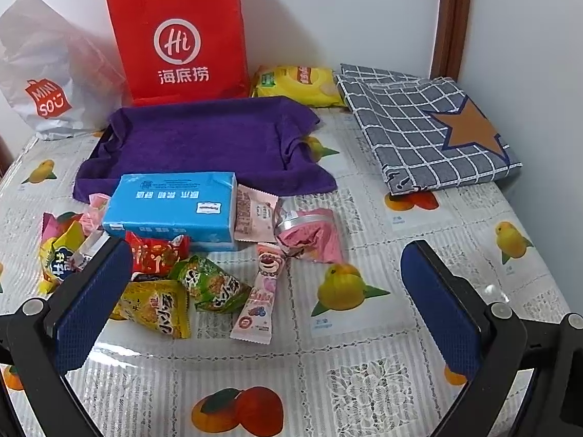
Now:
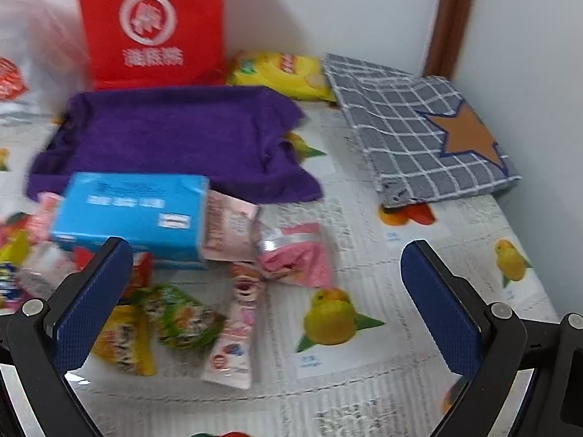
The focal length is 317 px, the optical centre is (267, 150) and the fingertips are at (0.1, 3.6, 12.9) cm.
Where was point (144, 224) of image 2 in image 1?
[182, 212]
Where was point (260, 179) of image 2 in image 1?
[279, 174]
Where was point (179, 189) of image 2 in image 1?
[211, 182]
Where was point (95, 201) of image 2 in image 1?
[140, 195]
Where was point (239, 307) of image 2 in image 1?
[263, 277]
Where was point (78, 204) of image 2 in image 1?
[126, 199]
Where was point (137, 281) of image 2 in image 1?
[177, 257]
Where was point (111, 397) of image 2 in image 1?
[151, 359]
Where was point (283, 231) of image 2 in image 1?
[299, 213]
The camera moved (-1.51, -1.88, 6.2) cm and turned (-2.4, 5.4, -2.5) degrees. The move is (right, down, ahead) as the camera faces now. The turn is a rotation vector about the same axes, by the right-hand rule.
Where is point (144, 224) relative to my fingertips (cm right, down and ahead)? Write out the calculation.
In image 1: (182, 212)
Lens distortion: too large to triangulate
Depth ≈ 26.7 cm
Right of the camera ≈ -11.2 cm
Down from the camera ≈ 6.8 cm
Offset = (right, down, depth) − fingertips = (-11.2, 6.8, 26.7) − (0.1, 3.6, 12.9) = (-11.3, 3.2, 13.8) cm
Would closing now pinch that exact spot? no
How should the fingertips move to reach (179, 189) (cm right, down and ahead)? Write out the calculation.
In image 1: (211, 182)
Lens distortion: small
Corrected for the turn = (211, 182) rotated by (2.4, -5.4, 2.5) degrees = (179, 166)
Parallax in y = 166 − 189 = -23 px
Pixels from centre = 166 − 150 = 16 px
Depth = (focal length × move down − pixels from centre × move ahead) ÷ parallax = (317 × (-1.88) − 16 × 6.2) ÷ (-23) = (-595.96 − 99.2) ÷ (-23) = -695.16 ÷ (-23) = 30.2 cm
Right of the camera ≈ -8.7 cm
Down from the camera ≈ 3.8 cm
Offset = (right, down, depth) − fingertips = (-8.7, 3.8, 30.2) − (0.1, 3.6, 12.9) = (-8.8, 0.2, 17.3) cm
Would closing now pinch that exact spot? no
